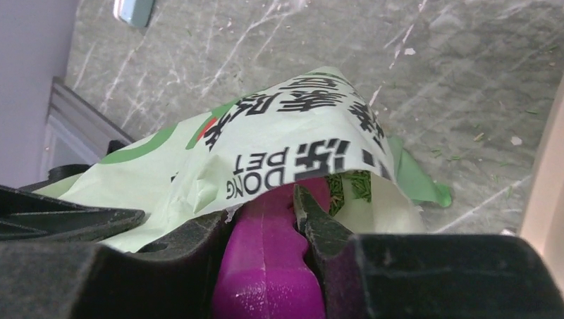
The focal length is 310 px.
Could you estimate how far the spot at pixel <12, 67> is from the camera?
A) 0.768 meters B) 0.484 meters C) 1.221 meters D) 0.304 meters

B)

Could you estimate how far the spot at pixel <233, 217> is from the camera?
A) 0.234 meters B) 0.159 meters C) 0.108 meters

C)

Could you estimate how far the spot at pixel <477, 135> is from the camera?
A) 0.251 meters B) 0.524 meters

A)

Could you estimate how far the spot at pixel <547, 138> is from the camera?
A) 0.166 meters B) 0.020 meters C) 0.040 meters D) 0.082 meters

A)

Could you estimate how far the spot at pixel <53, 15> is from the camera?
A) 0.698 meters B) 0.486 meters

B)

